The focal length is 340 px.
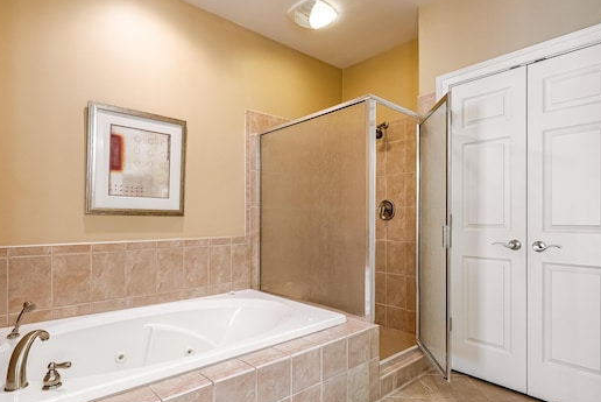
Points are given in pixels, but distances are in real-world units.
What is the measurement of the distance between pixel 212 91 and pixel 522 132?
2.06 m

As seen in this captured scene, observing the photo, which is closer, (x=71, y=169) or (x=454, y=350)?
(x=71, y=169)

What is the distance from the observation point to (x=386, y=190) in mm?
3104

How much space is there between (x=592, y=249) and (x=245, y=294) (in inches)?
82.8

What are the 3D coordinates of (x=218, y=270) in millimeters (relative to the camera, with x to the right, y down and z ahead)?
(-620, 527, 2531)

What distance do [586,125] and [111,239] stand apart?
2730 millimetres

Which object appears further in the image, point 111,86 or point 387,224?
point 387,224

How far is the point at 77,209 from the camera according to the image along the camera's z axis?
1.95 m

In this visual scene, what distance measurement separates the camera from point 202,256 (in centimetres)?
244

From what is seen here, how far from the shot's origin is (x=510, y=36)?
221cm

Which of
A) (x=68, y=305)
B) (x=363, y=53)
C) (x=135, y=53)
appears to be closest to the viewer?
(x=68, y=305)

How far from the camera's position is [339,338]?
1.73 m

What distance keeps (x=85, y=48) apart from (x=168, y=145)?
71cm

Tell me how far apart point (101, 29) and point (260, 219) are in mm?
1660

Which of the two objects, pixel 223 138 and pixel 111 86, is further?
pixel 223 138

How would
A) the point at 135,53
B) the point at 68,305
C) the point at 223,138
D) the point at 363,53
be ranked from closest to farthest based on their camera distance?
the point at 68,305
the point at 135,53
the point at 223,138
the point at 363,53

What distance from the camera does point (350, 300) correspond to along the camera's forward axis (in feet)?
6.99

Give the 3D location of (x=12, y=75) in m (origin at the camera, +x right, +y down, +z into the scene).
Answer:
(-1.52, -0.66, 1.76)

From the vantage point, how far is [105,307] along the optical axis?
1.99 meters

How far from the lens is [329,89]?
3.55 metres

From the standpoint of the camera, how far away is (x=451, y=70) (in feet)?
8.11

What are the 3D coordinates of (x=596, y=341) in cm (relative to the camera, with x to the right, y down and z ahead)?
(152, 73, 183)

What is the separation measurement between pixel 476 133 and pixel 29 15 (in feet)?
8.89
